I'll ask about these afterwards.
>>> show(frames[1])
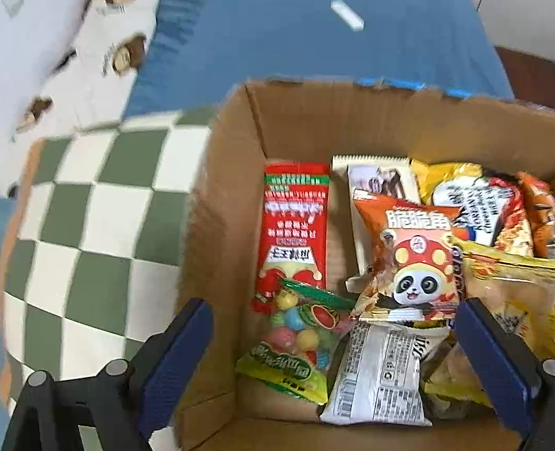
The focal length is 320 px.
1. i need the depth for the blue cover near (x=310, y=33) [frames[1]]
Roughly 32.4 inches.
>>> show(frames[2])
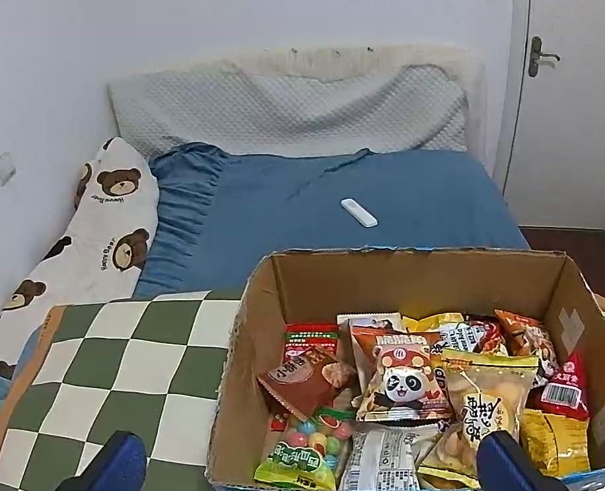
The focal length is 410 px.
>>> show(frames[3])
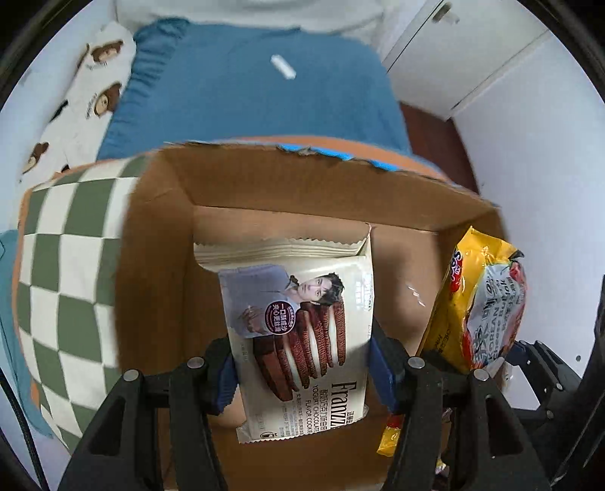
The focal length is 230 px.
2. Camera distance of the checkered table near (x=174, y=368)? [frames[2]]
About 16.4 inches from the camera.
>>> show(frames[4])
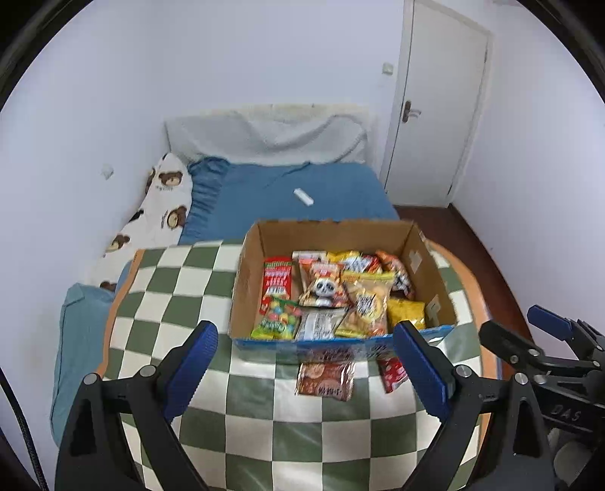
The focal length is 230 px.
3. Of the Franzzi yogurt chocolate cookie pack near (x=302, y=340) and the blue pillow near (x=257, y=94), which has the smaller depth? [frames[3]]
The Franzzi yogurt chocolate cookie pack is nearer.
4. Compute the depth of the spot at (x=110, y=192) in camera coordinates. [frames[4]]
It's about 31.9 inches away.
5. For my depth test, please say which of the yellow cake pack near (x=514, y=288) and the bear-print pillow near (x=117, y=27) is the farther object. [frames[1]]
The bear-print pillow, it's more distant.
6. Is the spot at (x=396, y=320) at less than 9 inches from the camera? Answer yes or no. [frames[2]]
no
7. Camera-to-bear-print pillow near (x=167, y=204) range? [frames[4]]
42.0 inches or so.
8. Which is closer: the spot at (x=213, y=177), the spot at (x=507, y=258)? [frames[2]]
Going with the spot at (x=507, y=258).
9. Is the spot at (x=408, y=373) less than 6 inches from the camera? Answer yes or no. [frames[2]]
no
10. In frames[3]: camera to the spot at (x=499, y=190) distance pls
Roughly 48.0 inches.
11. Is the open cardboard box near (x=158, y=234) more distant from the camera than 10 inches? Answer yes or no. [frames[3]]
no
